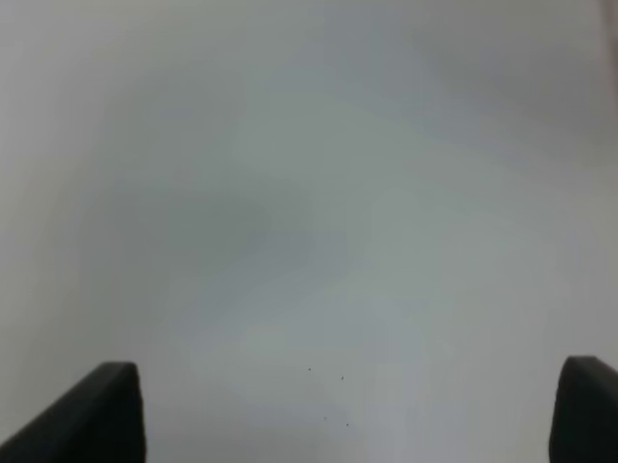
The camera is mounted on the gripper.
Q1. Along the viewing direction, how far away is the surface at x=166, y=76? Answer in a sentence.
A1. The surface at x=166, y=76 sits about 45.0 cm away.

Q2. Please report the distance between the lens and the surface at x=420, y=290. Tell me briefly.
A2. About 38.4 cm from the camera.

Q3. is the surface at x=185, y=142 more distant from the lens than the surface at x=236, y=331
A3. Yes.

